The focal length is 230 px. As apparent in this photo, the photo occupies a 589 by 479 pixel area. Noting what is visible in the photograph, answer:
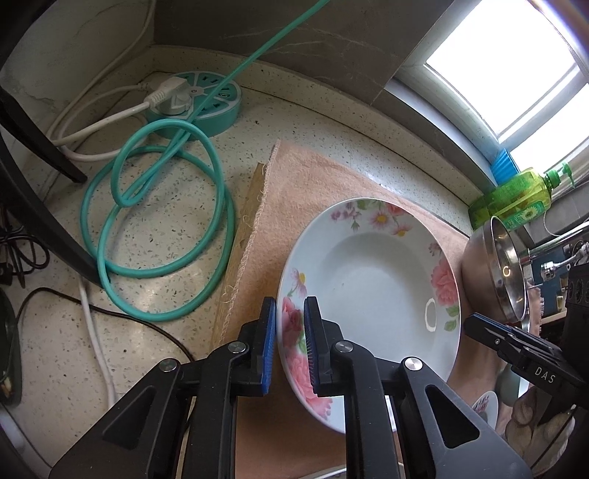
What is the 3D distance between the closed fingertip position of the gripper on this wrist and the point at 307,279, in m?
0.019

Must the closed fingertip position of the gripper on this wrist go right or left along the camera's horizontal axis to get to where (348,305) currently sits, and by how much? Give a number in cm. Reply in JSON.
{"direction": "right", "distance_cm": 4.3}

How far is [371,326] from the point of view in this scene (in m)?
0.162

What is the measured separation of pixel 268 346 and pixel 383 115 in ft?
1.124

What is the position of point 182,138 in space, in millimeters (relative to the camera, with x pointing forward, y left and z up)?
(183, 104, 103)

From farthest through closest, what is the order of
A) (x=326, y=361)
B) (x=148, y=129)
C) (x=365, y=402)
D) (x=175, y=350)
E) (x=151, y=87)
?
1. (x=151, y=87)
2. (x=175, y=350)
3. (x=148, y=129)
4. (x=326, y=361)
5. (x=365, y=402)

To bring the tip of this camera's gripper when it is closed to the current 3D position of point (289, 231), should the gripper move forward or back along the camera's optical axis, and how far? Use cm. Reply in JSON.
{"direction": "forward", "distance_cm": 3.3}

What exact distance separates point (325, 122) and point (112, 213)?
294 mm

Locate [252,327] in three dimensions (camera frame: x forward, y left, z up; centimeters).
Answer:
(9.5, 1.7, -3.7)

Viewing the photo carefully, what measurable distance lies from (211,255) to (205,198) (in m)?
0.054

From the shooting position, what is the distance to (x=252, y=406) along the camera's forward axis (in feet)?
0.371

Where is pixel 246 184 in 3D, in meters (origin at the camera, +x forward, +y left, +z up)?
(0.211, 0.043, 0.059)

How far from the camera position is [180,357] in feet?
0.456

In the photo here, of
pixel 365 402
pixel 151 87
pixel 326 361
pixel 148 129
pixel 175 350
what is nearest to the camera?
pixel 365 402

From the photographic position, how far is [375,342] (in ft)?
0.518

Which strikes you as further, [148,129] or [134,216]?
[134,216]

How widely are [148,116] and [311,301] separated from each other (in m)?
0.248

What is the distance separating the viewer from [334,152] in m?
0.275

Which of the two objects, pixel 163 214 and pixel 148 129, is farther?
pixel 163 214

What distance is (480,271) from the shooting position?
7.36 inches

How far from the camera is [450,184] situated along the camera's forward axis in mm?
358

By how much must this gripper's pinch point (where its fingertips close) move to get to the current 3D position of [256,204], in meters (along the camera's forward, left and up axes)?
(0.026, 0.024, 0.063)

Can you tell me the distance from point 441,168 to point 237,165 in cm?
35.8

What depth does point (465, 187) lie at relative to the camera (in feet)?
1.153

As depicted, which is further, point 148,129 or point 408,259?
point 408,259

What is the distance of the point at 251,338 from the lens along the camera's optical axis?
0.088m

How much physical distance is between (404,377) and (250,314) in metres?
0.094
